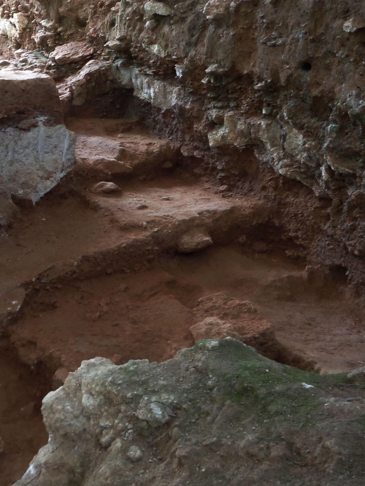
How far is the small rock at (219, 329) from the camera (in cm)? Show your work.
Opposite edges: (190, 329), (235, 328)
Physical span ≈ 21.0 cm
Span in the image = √((235 - 190)² + (329 - 328)²) = 45 px
Focal length ≈ 610 px
Depth = focal length × physical span / span in the image = 610 × 21.0 / 45 = 284.7 cm
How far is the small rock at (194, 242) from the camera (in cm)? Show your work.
Opposite edges: (177, 251), (211, 237)
Physical span ≈ 21.3 cm
Span in the image = √((211 - 177)² + (251 - 237)²) = 37 px
Depth = focal length × physical span / span in the image = 610 × 21.3 / 37 = 351.2 cm
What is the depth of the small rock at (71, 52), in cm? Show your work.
Opposite edges: (49, 55), (93, 50)
Physical span ≈ 38.2 cm
Span in the image = √((93 - 49)² + (55 - 50)²) = 44 px
Depth = focal length × physical span / span in the image = 610 × 38.2 / 44 = 529.6 cm
